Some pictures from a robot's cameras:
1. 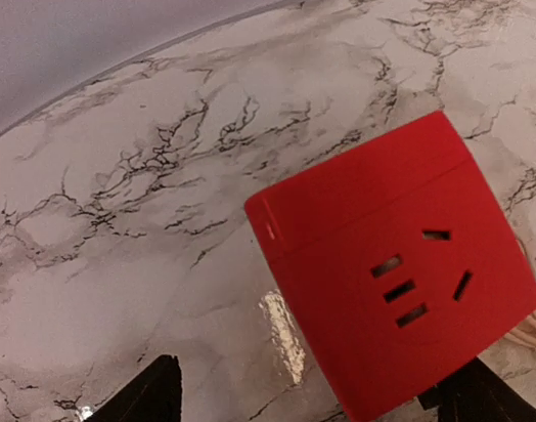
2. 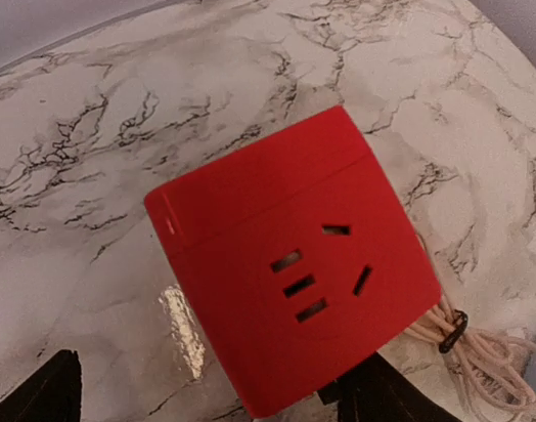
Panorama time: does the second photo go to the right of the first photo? yes
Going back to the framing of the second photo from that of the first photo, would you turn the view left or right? right
